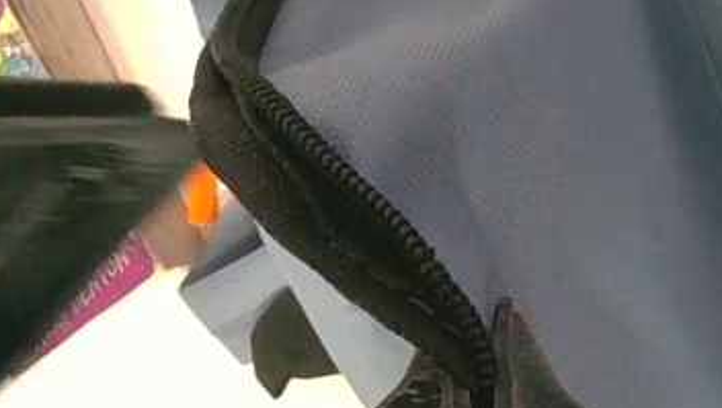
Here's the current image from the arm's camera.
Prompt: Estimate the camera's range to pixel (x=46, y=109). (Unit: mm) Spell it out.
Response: Two hundred twenty-four millimetres.

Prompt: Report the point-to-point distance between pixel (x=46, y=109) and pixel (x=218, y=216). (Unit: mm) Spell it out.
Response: One hundred ninety-one millimetres.

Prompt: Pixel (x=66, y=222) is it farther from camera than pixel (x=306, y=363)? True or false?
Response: False.

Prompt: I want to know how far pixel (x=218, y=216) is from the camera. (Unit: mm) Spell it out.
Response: Four hundred twelve millimetres.

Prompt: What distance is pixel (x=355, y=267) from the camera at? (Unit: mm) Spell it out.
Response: One hundred thirty-four millimetres.

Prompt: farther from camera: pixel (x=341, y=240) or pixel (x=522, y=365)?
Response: Pixel (x=341, y=240).

